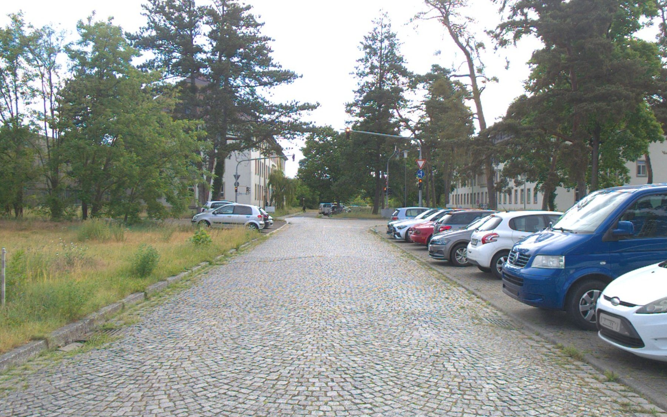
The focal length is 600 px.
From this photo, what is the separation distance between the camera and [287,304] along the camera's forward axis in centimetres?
913

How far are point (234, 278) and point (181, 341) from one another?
565 cm

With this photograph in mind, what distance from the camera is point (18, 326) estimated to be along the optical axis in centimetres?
697

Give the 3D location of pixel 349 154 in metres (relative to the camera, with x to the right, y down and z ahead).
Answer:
(1.98, -6.42, 75.19)

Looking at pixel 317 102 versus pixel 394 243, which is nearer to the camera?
pixel 394 243

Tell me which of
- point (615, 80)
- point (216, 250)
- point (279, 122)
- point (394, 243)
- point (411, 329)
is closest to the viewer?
point (411, 329)

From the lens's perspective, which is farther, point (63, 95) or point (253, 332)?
point (63, 95)

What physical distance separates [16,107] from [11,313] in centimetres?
2639

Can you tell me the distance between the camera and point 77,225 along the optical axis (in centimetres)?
2588

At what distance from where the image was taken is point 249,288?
1111 centimetres

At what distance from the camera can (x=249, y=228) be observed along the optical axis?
93.1 feet

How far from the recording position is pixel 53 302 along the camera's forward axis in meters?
8.31

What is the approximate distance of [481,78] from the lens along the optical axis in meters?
51.8

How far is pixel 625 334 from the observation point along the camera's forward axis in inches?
250

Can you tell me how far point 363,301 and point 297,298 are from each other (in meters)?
1.06

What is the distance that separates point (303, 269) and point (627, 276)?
816 cm

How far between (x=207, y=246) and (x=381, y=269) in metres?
6.30

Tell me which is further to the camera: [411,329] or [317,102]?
[317,102]

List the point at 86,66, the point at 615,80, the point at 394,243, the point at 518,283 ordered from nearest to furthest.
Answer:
1. the point at 518,283
2. the point at 394,243
3. the point at 86,66
4. the point at 615,80

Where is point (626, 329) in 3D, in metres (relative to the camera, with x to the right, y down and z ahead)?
(3.07, 1.21, 6.25)

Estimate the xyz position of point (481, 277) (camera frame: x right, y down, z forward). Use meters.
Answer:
(3.39, 1.50, 13.72)

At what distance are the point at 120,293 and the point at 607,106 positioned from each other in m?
26.4

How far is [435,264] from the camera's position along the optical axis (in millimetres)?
16378
